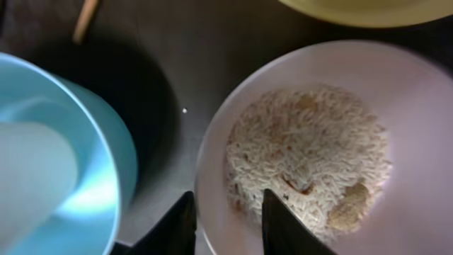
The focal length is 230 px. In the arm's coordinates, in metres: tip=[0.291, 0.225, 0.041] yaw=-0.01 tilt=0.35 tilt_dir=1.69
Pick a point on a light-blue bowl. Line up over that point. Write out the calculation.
Light-blue bowl: at (43, 99)
Going straight down, the gripper lands at: (226, 188)
Gap right in the image ≈ -0.107 m
Gap up in the image ≈ 0.047 m
Image right, in the arm's axes = (cos(yaw), sin(yaw)) = (cos(-0.01), sin(-0.01)) = (1.000, -0.010)
Image up, in the arm's axes = (-sin(yaw), cos(yaw)) = (0.010, 1.000)
Move = gap right × image right + gap up × image up = -0.107 × (1.000, -0.010) + 0.047 × (0.010, 1.000) = (-0.107, 0.048) m
Target = tip + move = (0.291, 0.225) + (-0.107, 0.048) = (0.184, 0.273) m
Length of the move = √((-0.107)² + 0.048²) = 0.117 m
Lined up before moving (within 0.02 m)? 0.117 ≥ 0.02, so no
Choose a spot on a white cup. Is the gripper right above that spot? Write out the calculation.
White cup: at (38, 162)
Going straight down, the gripper lands at: (226, 188)
Gap right in the image ≈ -0.093 m
Gap up in the image ≈ 0.015 m
Image right, in the arm's axes = (cos(yaw), sin(yaw)) = (cos(-0.01), sin(-0.01)) = (1.000, -0.010)
Image up, in the arm's axes = (-sin(yaw), cos(yaw)) = (0.010, 1.000)
Move = gap right × image right + gap up × image up = -0.093 × (1.000, -0.010) + 0.015 × (0.010, 1.000) = (-0.093, 0.016) m
Target = tip + move = (0.291, 0.225) + (-0.093, 0.016) = (0.198, 0.241) m
Length of the move = √((-0.093)² + 0.016²) = 0.094 m
Lined up (within 0.02 m)? 0.094 ≥ 0.02, so no
